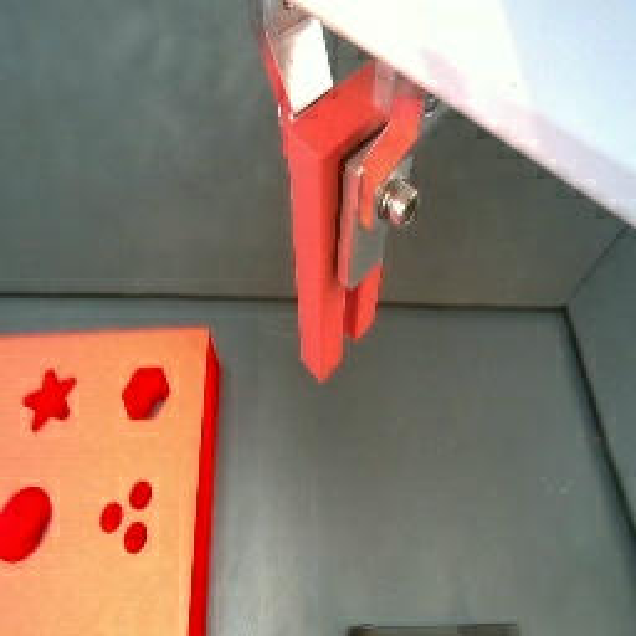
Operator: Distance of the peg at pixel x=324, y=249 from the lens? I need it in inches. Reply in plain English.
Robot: The peg at pixel x=324, y=249 sits about 5.4 inches away.
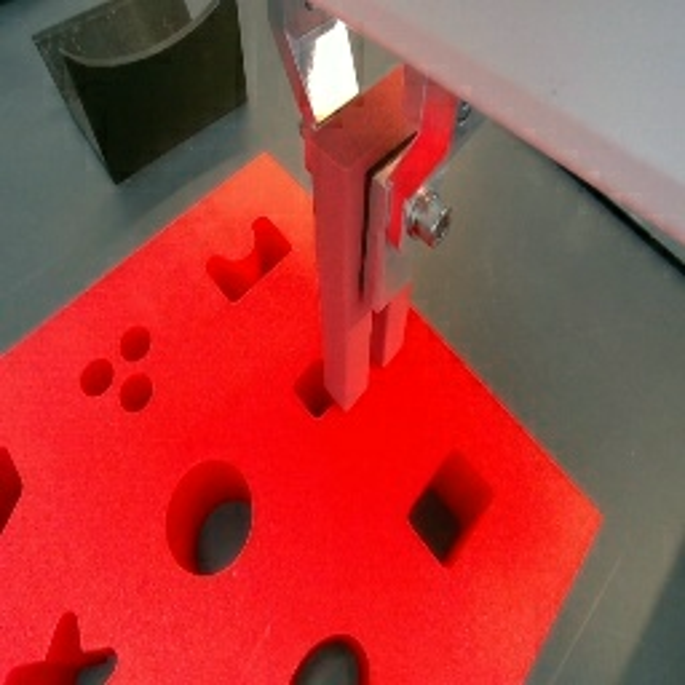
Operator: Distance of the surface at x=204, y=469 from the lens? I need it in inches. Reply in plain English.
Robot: The surface at x=204, y=469 sits about 7.3 inches away.
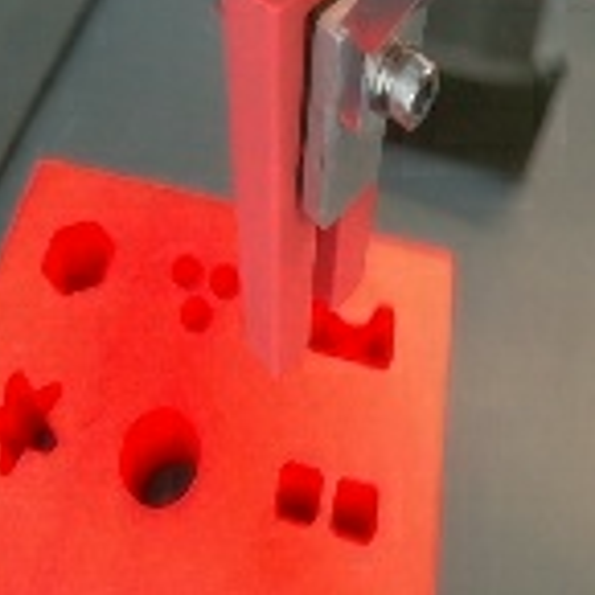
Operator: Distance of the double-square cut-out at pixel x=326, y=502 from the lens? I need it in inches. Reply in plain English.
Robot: The double-square cut-out at pixel x=326, y=502 sits about 11.0 inches away.
